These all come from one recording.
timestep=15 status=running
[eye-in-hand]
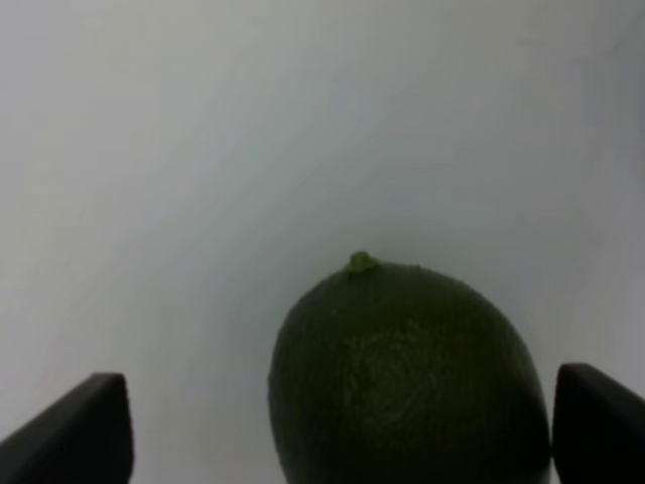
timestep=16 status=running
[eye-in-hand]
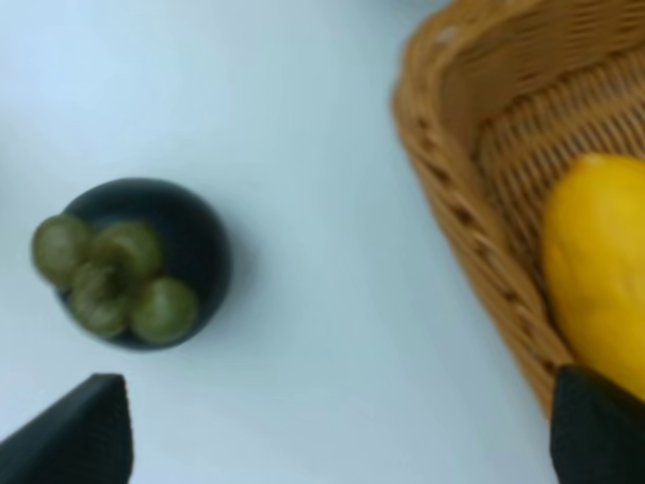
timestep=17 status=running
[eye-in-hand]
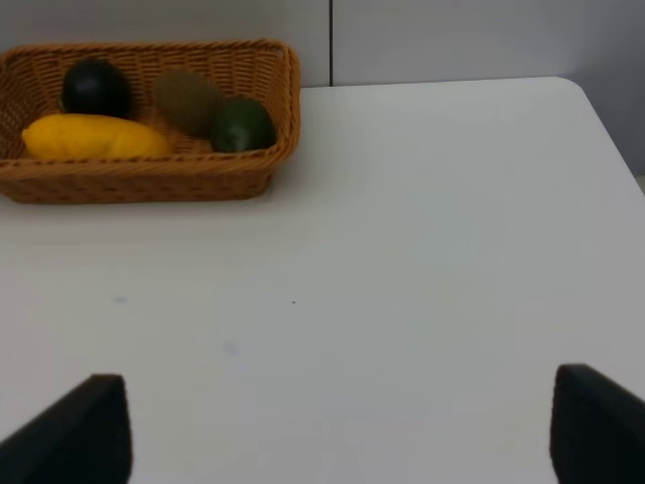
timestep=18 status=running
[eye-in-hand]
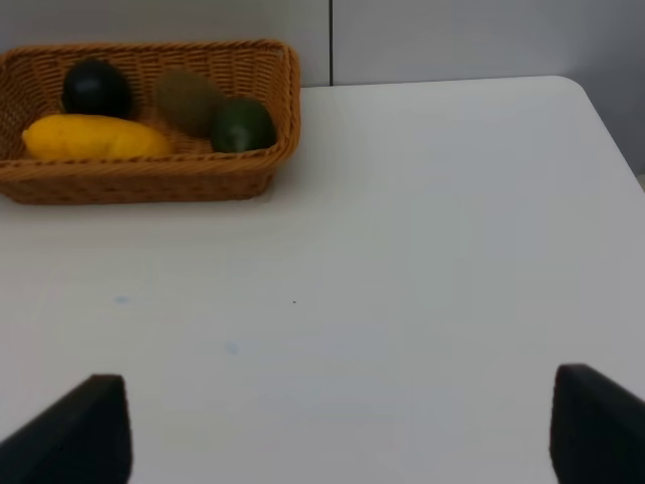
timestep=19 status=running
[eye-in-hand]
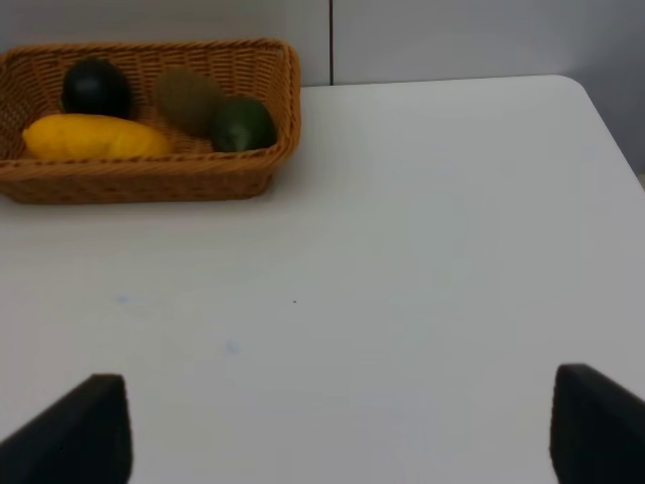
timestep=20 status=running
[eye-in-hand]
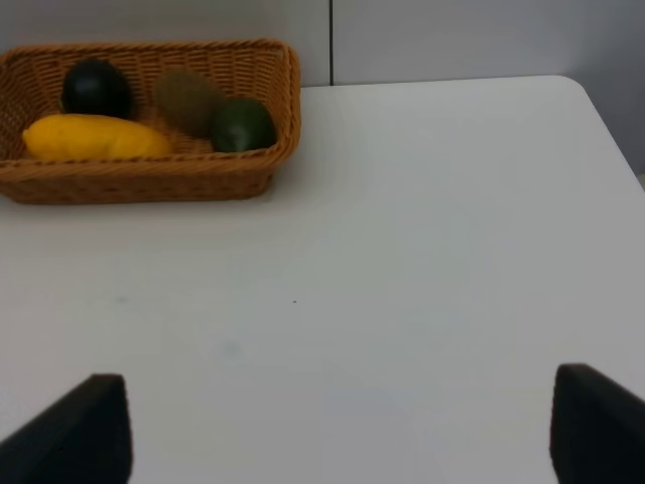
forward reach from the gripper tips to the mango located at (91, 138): 385 millimetres
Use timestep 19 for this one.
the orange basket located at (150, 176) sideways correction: 137 millimetres to the left
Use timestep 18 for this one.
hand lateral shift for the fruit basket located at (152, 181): 138 millimetres to the left
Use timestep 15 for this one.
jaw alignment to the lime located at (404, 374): 9 millimetres to the right / 15 millimetres up
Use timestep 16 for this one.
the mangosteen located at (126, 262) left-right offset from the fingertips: 69 millimetres to the left
